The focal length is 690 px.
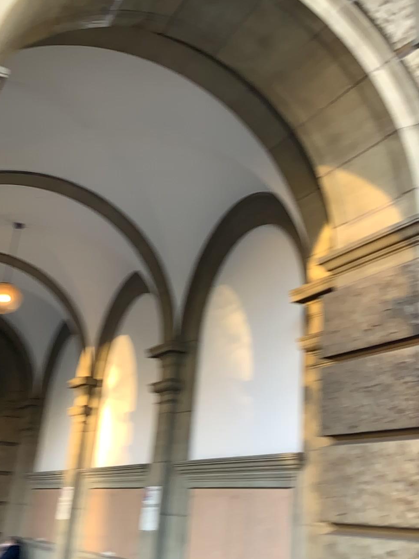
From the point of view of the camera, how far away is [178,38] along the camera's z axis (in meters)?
4.64

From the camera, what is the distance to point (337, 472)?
14.1 feet

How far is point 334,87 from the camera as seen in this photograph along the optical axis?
4.54 meters

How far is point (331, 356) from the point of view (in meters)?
4.59

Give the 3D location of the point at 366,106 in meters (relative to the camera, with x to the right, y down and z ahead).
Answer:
(1.04, -1.14, 4.44)

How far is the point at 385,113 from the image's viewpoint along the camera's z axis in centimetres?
431

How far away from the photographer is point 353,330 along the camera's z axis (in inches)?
174

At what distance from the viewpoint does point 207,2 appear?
429cm

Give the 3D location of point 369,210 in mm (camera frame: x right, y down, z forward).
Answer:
(1084, -466, 4569)

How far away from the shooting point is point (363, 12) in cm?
429

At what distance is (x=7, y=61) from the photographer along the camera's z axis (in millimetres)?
3460

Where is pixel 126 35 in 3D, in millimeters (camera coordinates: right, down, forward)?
(-540, -1592, 4413)
